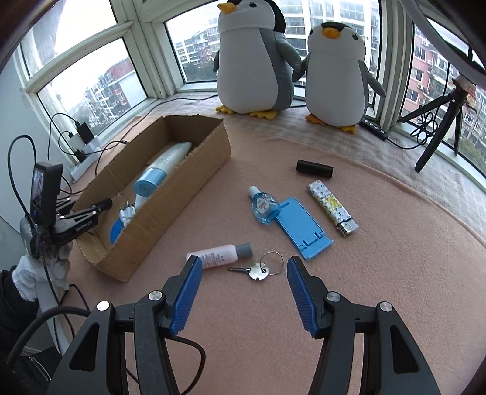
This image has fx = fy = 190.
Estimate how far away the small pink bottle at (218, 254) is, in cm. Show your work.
Real size: about 2.0 cm
Endpoints: (217, 246), (221, 265)
Size in pixels = sqrt((221 - 217)^2 + (265 - 246)^2) = 19 px
Depth = focal length * real size / size in pixels = 190 * 2.0 / 19 = 20.0 cm
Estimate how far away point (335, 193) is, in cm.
22.7
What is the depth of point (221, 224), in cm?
23.0
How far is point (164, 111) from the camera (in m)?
0.498
